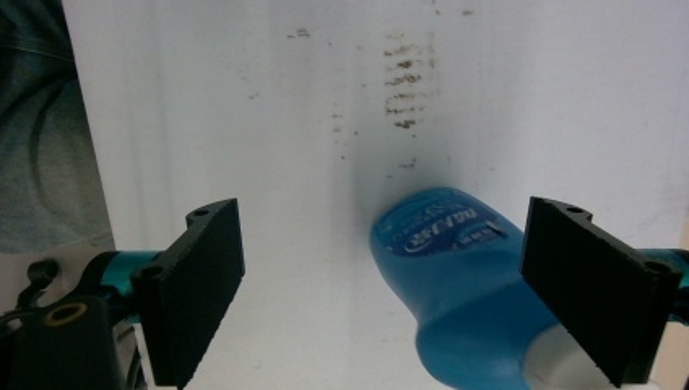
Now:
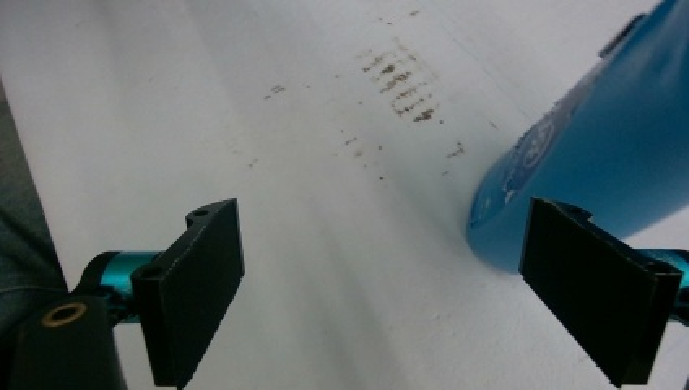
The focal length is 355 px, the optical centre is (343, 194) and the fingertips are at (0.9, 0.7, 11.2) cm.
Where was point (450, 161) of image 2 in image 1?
[399, 170]
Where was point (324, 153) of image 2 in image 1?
[311, 116]
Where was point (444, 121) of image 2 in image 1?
[416, 136]
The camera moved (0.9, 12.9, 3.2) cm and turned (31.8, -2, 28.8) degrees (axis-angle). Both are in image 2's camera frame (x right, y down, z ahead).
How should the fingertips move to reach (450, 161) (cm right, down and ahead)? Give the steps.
Same point in image 1: (399, 170)
Lens distortion: small
Corrected for the turn = (399, 170) rotated by (-31.8, 2, -28.8) degrees = (450, 341)
Parallax in y = 341 − 161 = 180 px
Pixels from centre = 341 − 194 = 147 px
Depth = (focal length × move down − pixels from centre × move ahead) / parallax = (355 × 12.9 − 147 × 3.2) / 180 = (4579.5 − 470.4) / 180 = 4109.1 / 180 = 22.8 cm
Right of the camera = (x − centre x) × depth / focal length = (450 − 343) × 22.8 / 355 = 6.9 cm
Down from the camera = (y − centre y) × depth / focal length = (161 − 194) × 22.8 / 355 = -2.1 cm
Offset = (right, down, depth) − fingertips = (6.9, -2.1, 22.8) − (0.9, 0.7, 11.2) = (6.0, -2.8, 11.6) cm
Between the fingers? no
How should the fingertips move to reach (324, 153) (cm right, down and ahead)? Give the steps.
Same point in image 1: (311, 116)
Lens distortion: small
Corrected for the turn = (311, 116) rotated by (-31.8, 2, -28.8) degrees = (338, 334)
Parallax in y = 334 − 153 = 181 px
Pixels from centre = 334 − 194 = 140 px
Depth = (focal length × move down − pixels from centre × move ahead) / parallax = (355 × 12.9 − 140 × 3.2) / 181 = (4579.5 − 448) / 181 = 4131.5 / 181 = 22.8 cm
Right of the camera = (x − centre x) × depth / focal length = (324 − 343) × 22.8 / 355 = -1.2 cm
Down from the camera = (y − centre y) × depth / focal length = (153 − 194) × 22.8 / 355 = -2.6 cm
Offset = (right, down, depth) − fingertips = (-1.2, -2.6, 22.8) − (0.9, 0.7, 11.2) = (-2.1, -3.3, 11.6) cm
Between the fingers? no
